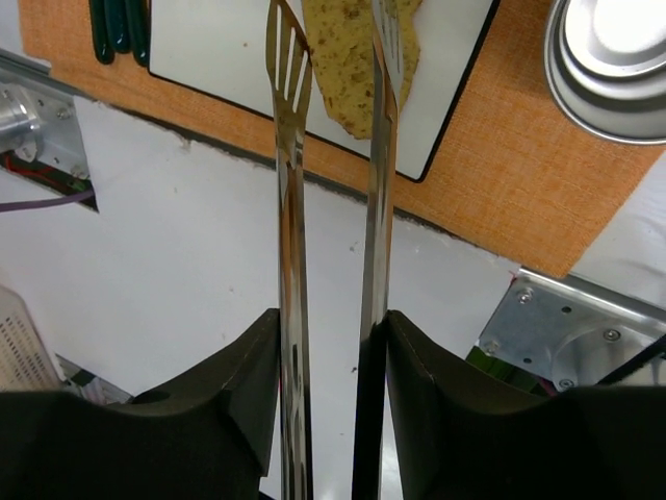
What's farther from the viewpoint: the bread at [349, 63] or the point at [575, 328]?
point at [575, 328]
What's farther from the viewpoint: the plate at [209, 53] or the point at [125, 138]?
point at [125, 138]
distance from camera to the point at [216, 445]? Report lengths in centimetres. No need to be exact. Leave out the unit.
7
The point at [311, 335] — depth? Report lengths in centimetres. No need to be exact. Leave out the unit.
42
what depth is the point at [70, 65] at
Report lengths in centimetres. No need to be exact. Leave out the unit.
33
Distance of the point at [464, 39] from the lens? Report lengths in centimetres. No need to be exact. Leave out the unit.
22
